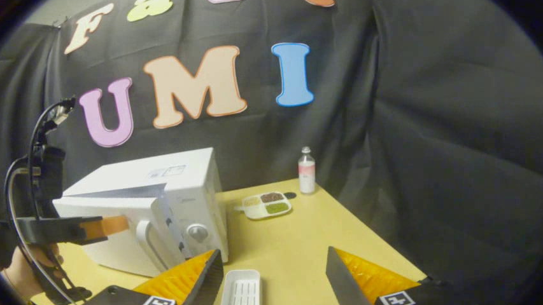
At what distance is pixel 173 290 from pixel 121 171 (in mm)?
572

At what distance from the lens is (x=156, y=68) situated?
643 mm

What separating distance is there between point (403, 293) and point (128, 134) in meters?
0.919

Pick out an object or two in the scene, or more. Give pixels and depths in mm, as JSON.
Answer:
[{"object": "yellow table", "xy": [302, 258], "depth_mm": 416}, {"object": "white microwave", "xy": [163, 214], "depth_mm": 342}, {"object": "small bottle", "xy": [307, 171], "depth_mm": 722}, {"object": "white empty tray", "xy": [241, 298], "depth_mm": 303}, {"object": "food dish", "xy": [265, 205], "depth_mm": 673}]

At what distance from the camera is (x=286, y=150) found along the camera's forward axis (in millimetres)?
861

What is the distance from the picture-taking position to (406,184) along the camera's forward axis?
71.7 centimetres

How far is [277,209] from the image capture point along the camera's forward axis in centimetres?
63.9

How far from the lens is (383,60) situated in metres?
0.727

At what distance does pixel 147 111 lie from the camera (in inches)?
26.87

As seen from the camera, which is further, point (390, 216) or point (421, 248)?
point (390, 216)

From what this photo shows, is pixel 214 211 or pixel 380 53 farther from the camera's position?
pixel 380 53

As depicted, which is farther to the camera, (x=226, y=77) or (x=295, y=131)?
(x=295, y=131)

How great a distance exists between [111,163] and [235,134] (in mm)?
590

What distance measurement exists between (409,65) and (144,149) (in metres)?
1.143

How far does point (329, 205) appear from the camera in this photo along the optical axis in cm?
64.3

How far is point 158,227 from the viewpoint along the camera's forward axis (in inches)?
11.93

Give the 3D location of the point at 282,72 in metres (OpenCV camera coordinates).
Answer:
(0.043, -0.364, 0.752)

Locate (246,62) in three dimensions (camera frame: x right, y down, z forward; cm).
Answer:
(-9.4, -39.8, 71.7)
